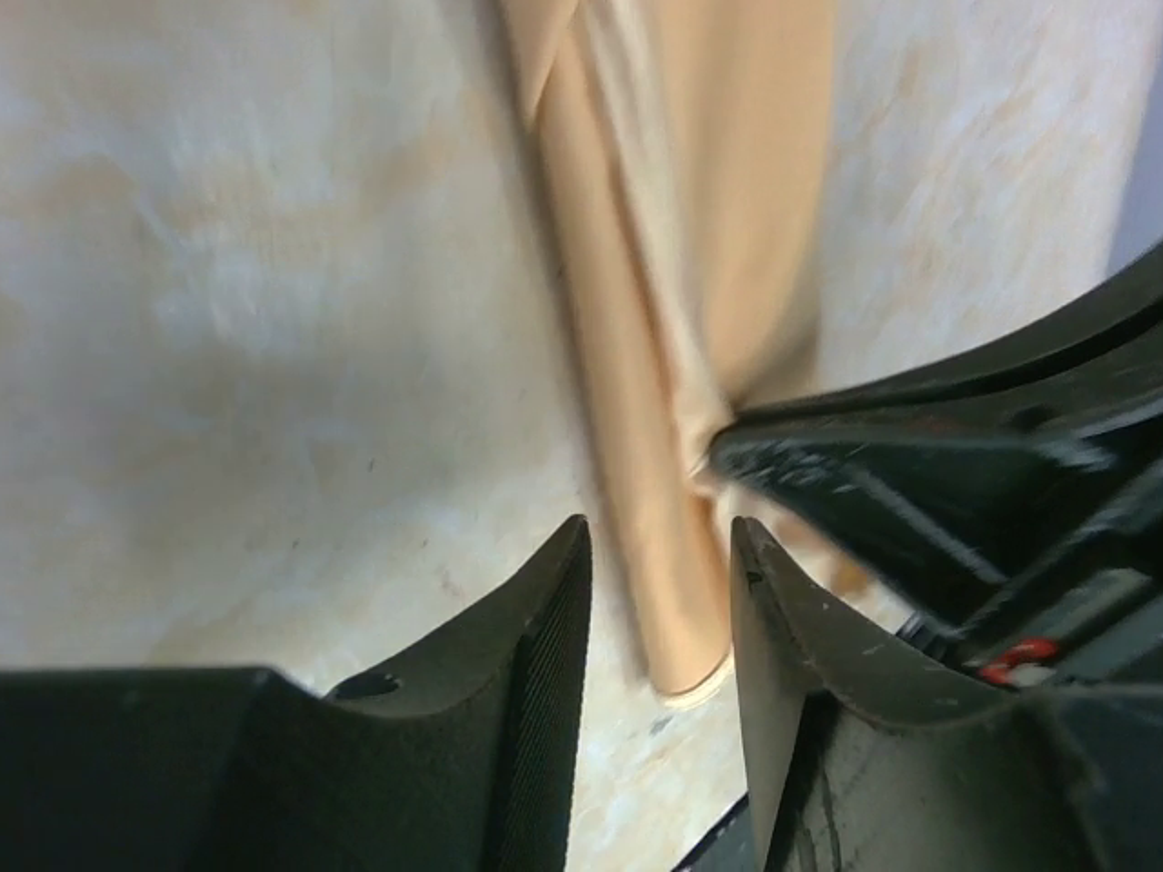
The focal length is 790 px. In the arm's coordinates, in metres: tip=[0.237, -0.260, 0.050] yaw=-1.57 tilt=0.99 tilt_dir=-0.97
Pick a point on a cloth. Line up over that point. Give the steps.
Cloth: pixel (673, 86)
Going straight down, the gripper lands at: (519, 481)
Gap right in the picture ≈ 0.044 m
Gap up in the picture ≈ 0.080 m
Picture right, in the arm's axes = (cos(yaw), sin(yaw)) = (cos(-1.57), sin(-1.57)) = (0.001, -1.000)
Picture up, in the arm's axes = (-sin(yaw), cos(yaw)) = (1.000, 0.001)
Move = gap right * picture right + gap up * picture up = 0.044 * (0.001, -1.000) + 0.080 * (1.000, 0.001) = (0.080, -0.044) m
Target = tip + move = (0.237, -0.260) + (0.080, -0.044) = (0.317, -0.304) m
Length of the move = sqrt(0.080^2 + (-0.044)^2) = 0.091 m
Lined up before the move (within 0.02 m)? 0.091 >= 0.02, so no
